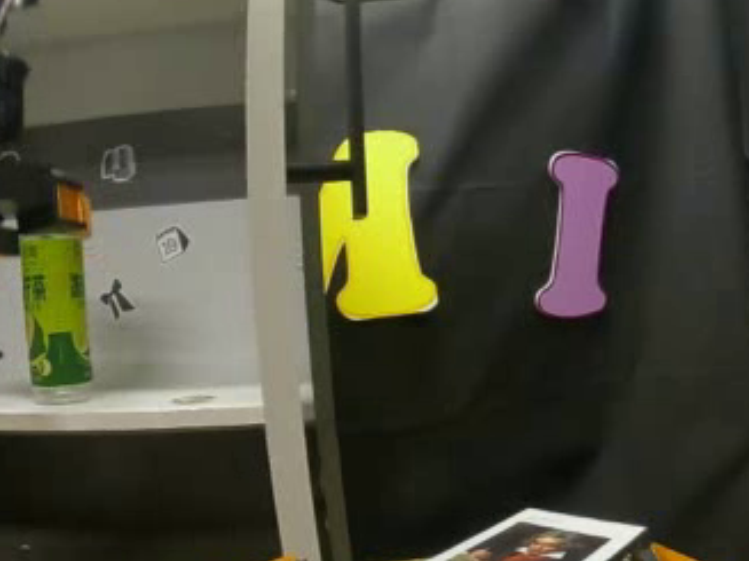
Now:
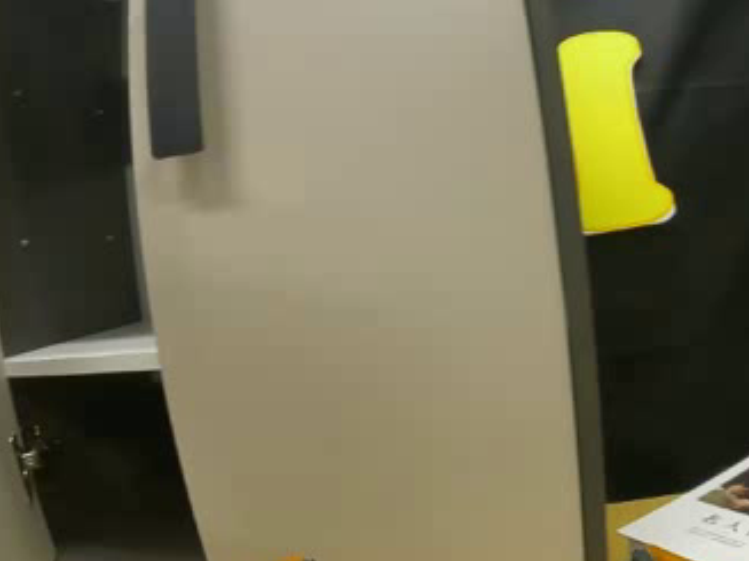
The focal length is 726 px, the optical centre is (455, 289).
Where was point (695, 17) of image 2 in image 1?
[474, 121]
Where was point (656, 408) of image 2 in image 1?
[414, 478]
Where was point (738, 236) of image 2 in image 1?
[497, 325]
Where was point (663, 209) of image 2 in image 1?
[426, 299]
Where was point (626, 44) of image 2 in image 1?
[406, 145]
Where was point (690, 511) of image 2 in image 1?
out of view
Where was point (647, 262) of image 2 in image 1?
[403, 347]
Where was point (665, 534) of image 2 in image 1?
out of view
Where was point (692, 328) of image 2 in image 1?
[453, 408]
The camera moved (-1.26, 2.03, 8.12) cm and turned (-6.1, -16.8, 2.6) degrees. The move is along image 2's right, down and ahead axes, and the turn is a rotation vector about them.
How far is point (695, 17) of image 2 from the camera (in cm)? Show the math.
Same point in image 1: (474, 121)
Lens distortion: too large to triangulate
Depth by eye ≈ 91.1 cm
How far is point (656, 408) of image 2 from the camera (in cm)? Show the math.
Same point in image 1: (414, 478)
Lens distortion: too large to triangulate
Depth by eye ≈ 102.0 cm
